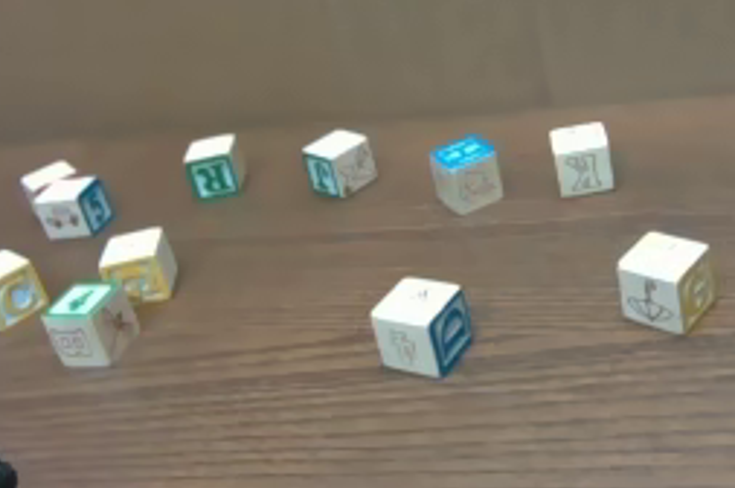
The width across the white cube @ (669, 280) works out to 4 centimeters.
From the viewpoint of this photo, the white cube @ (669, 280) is 39 centimeters away.
